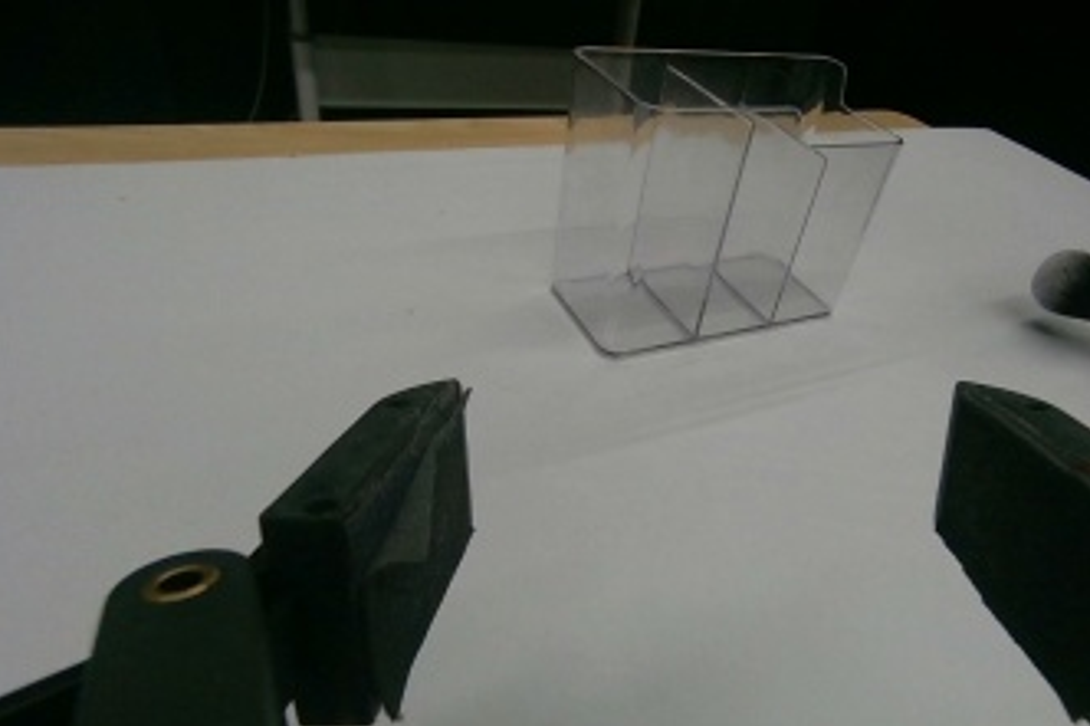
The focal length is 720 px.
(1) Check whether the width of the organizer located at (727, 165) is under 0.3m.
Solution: Yes.
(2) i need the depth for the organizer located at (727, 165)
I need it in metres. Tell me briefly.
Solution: About 0.252m from the camera.
